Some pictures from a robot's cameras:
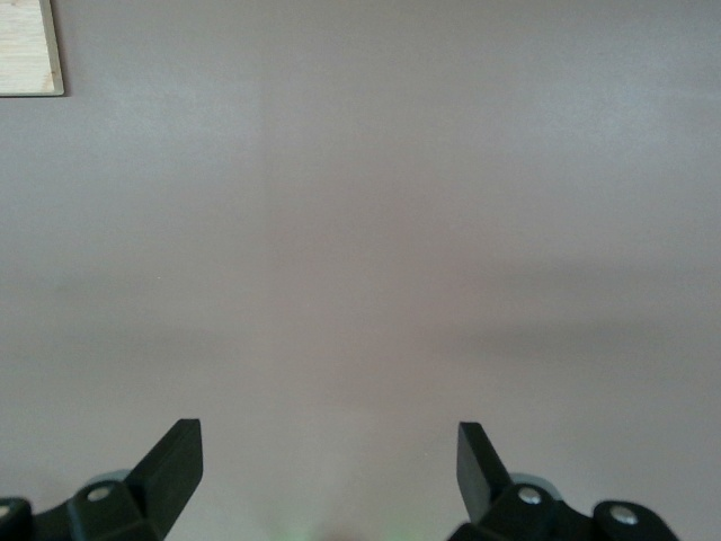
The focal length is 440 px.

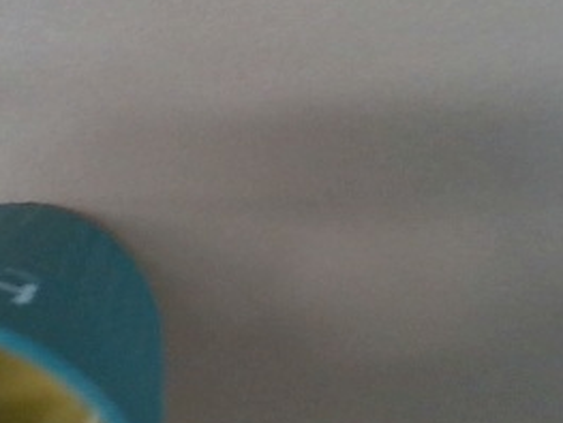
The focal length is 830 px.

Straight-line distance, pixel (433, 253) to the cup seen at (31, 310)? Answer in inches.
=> 4.9
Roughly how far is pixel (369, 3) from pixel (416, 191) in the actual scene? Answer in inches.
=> 2.0
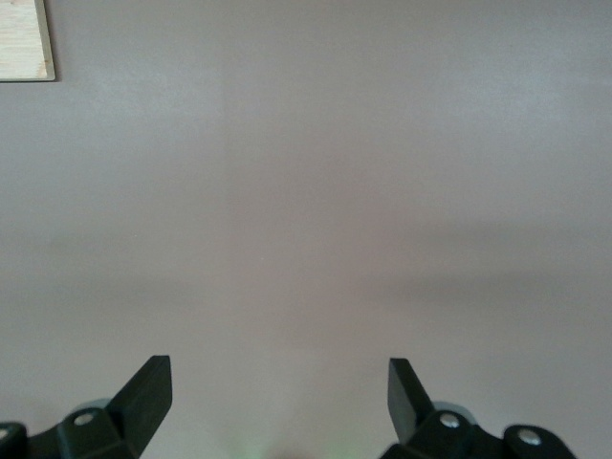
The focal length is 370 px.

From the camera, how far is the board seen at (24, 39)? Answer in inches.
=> 19.2
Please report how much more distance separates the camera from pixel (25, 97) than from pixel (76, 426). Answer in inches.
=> 16.2
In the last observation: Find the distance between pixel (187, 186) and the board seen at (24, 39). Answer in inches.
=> 11.1
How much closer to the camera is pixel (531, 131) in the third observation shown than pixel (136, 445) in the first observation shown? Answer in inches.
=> 4.1
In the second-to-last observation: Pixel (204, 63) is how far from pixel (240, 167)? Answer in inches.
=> 1.1
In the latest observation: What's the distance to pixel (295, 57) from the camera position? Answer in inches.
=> 19.5
